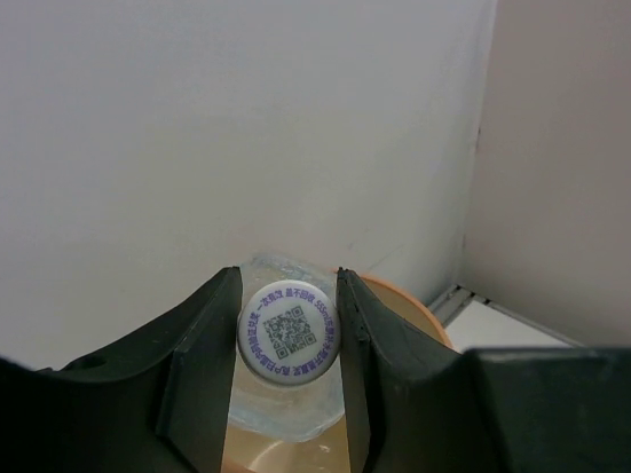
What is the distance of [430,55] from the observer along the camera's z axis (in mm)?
586

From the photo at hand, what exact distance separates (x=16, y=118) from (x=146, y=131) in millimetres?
87

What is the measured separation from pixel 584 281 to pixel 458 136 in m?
0.32

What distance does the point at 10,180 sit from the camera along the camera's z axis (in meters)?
0.28

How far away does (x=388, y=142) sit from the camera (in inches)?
23.05

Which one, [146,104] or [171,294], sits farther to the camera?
[171,294]

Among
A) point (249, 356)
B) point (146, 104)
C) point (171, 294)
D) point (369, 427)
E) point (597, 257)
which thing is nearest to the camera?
point (369, 427)

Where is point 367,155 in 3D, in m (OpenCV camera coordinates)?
(0.064, -0.102, 0.559)

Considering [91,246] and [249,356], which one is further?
[91,246]

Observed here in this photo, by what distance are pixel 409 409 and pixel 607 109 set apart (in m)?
0.74

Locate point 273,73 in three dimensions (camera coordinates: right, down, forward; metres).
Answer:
(-0.039, -0.149, 0.406)

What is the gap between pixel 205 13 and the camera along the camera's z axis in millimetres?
338

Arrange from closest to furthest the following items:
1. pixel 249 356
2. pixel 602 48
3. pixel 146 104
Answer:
1. pixel 249 356
2. pixel 146 104
3. pixel 602 48

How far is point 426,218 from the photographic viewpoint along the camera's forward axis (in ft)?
2.42

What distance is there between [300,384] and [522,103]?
714 mm

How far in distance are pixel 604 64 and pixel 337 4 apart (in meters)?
0.41

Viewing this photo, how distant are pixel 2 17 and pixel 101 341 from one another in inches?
9.58

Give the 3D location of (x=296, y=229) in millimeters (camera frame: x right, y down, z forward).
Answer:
(-22, -8, 504)

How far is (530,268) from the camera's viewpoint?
81.3 cm

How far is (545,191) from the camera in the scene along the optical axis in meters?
0.74

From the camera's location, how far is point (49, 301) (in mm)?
324

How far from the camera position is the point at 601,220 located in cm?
70.1
